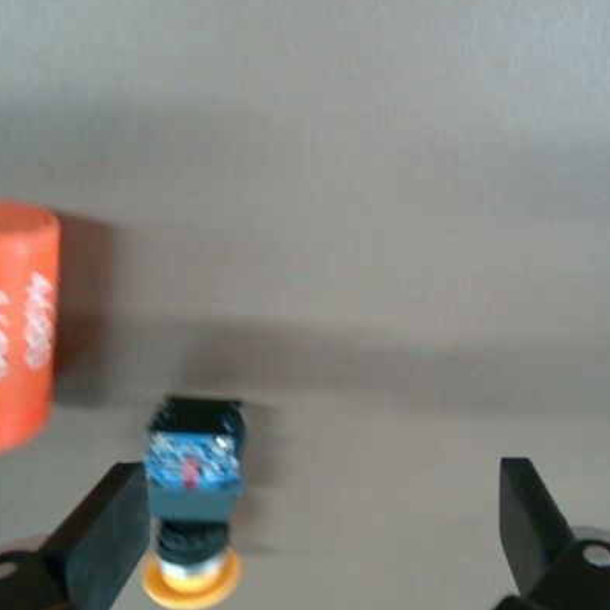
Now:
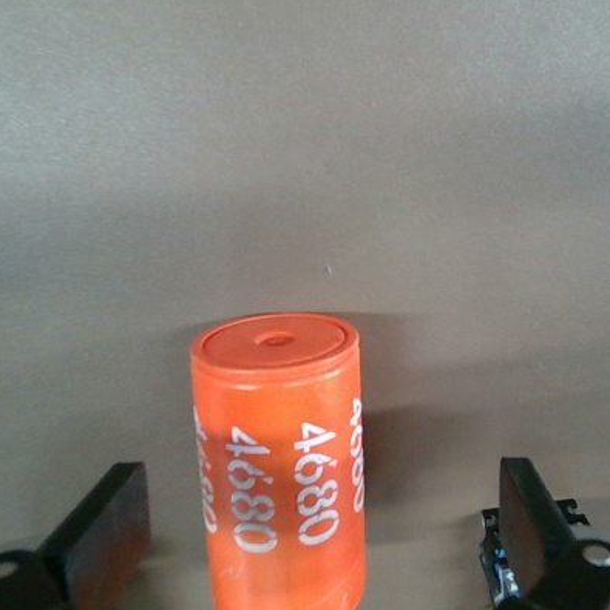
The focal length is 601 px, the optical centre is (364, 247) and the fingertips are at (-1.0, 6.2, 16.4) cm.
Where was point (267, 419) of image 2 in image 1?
out of view
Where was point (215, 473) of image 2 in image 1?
out of view
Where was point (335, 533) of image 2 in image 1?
[3, 378]
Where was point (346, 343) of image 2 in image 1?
[39, 229]
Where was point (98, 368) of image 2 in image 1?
out of view
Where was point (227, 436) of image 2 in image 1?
out of view
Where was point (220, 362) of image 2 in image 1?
out of view
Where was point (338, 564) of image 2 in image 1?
[3, 404]
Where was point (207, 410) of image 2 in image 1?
out of view
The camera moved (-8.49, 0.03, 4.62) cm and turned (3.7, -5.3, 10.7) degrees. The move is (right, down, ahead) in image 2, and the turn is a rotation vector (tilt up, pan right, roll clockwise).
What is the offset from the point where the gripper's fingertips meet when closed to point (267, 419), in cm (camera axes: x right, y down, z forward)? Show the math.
Match in image 1: out of view, so can't triangulate
Depth by eye ≈ 15.0 cm
Right of the camera = (x − centre x) × depth ÷ focal length = (267 − 364) × 15.0 ÷ 601 = -2.4 cm
Down from the camera = (y − centre y) × depth ÷ focal length = (419 − 247) × 15.0 ÷ 601 = 4.3 cm
From the fingertips = (right, down, depth) − fingertips = (-2.4, 4.3, 15.0) − (-1.0, 6.2, 16.4) = (-1.4, -1.9, -1.4) cm
Between the fingers? no
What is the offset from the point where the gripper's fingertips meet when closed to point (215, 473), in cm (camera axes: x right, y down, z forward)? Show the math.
Match in image 1: out of view, so can't triangulate
Depth by eye ≈ 15.7 cm
Right of the camera = (x − centre x) × depth ÷ focal length = (215 − 364) × 15.7 ÷ 601 = -3.9 cm
Down from the camera = (y − centre y) × depth ÷ focal length = (473 − 247) × 15.7 ÷ 601 = 5.9 cm
From the fingertips = (right, down, depth) − fingertips = (-3.9, 5.9, 15.7) − (-1.0, 6.2, 16.4) = (-2.9, -0.3, -0.7) cm
Between the fingers? maybe
